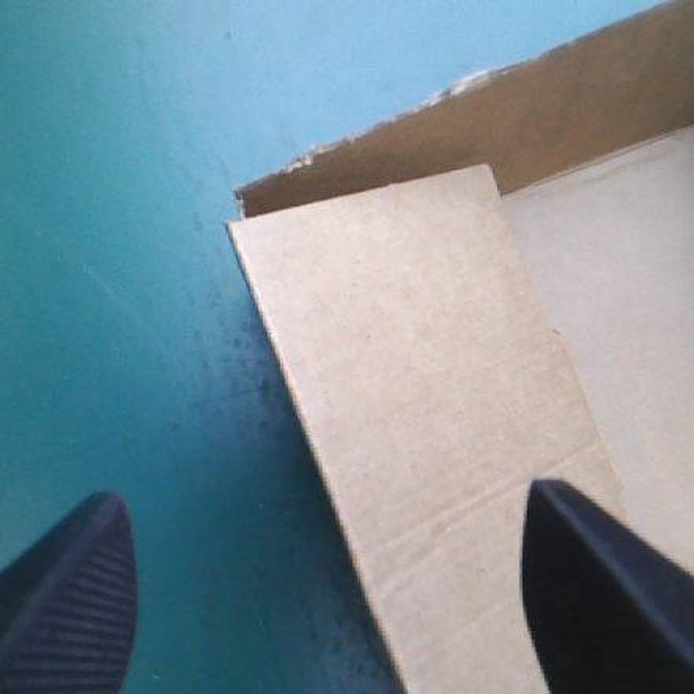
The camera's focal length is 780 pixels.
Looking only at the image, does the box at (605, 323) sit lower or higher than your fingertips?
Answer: Higher
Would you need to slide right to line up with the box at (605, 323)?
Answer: Yes
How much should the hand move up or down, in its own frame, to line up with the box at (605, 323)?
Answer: Down by 3.5 centimeters
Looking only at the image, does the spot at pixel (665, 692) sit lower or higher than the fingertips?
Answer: Lower
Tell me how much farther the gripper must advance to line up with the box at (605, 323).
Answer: 19.9 centimeters
